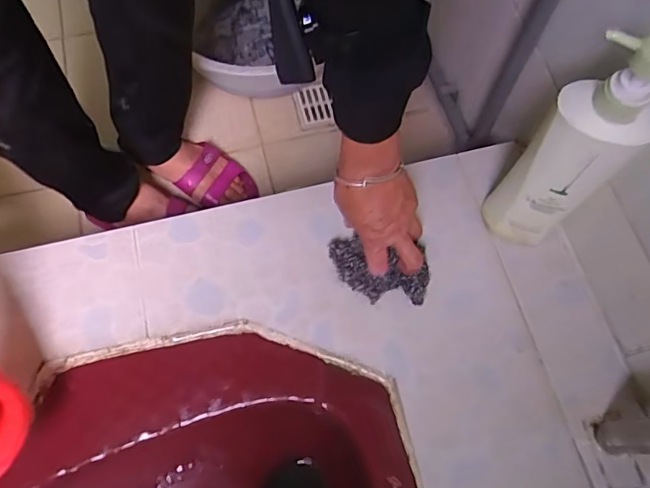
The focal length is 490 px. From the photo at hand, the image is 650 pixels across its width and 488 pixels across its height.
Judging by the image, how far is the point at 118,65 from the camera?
2.052 ft

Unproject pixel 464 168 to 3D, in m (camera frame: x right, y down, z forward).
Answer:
(0.166, -0.090, 0.584)

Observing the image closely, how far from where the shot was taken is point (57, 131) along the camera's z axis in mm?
539

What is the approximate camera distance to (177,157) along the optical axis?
741mm

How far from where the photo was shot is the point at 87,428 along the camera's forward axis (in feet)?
1.654

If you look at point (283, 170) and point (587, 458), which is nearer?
point (587, 458)

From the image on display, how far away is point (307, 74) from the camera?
1.246ft

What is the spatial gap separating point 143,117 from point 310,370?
1.354ft

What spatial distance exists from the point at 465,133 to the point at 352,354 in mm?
396

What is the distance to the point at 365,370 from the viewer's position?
517 mm

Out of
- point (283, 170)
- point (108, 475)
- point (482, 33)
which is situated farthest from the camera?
point (283, 170)

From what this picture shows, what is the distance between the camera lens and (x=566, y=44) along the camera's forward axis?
1.619 feet

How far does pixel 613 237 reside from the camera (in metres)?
0.483

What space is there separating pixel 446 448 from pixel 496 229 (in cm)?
24.0

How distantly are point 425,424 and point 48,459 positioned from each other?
0.375m

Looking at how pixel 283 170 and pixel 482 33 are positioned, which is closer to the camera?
pixel 482 33

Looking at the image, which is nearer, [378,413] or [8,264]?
[378,413]

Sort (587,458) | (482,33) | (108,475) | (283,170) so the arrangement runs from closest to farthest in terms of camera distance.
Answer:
1. (587,458)
2. (108,475)
3. (482,33)
4. (283,170)

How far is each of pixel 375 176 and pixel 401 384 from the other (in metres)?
0.219

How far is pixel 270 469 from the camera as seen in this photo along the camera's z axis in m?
0.575

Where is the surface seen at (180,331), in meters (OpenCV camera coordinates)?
(-0.156, 0.095, 0.539)

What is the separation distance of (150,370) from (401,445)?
10.70 inches

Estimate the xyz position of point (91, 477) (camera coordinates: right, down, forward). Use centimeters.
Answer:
(-25.3, 25.3, 54.2)
